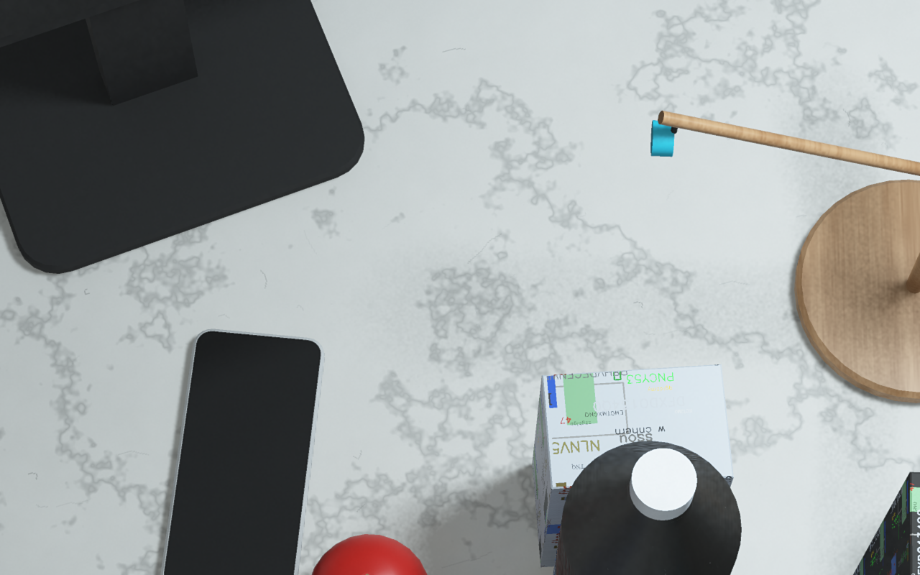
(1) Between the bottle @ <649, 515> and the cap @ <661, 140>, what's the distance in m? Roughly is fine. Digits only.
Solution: 0.2
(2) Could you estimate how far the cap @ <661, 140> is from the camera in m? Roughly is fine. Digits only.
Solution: 1.4
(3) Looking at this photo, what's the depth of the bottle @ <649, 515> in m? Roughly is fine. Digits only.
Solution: 1.2
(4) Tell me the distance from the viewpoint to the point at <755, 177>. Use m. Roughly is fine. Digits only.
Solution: 1.6
